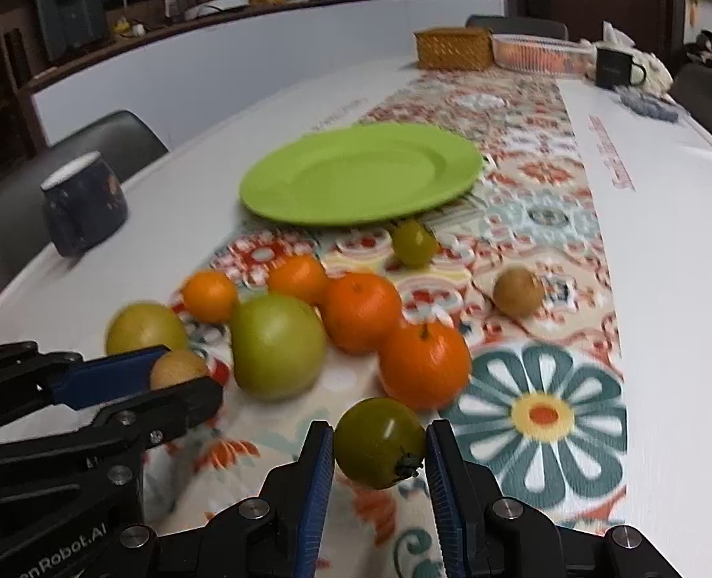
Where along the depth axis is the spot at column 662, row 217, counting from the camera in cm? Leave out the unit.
27.9

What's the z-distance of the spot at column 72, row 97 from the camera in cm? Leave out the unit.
77.7

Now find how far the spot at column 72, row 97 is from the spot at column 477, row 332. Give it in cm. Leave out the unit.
112.2

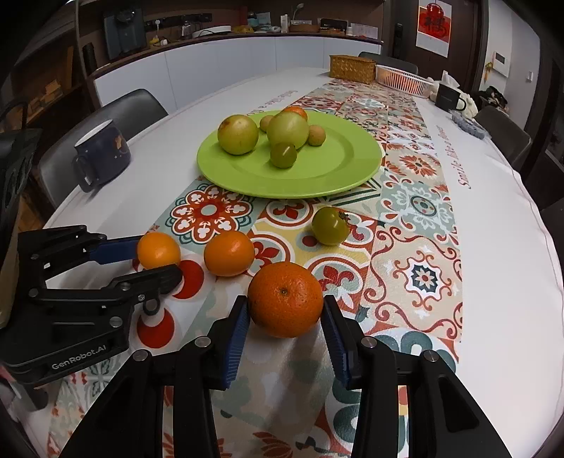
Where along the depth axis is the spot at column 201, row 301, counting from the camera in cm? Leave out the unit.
14.3

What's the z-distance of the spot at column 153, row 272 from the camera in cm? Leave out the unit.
12.0

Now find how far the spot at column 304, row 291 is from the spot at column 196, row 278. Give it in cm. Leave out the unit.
9.1

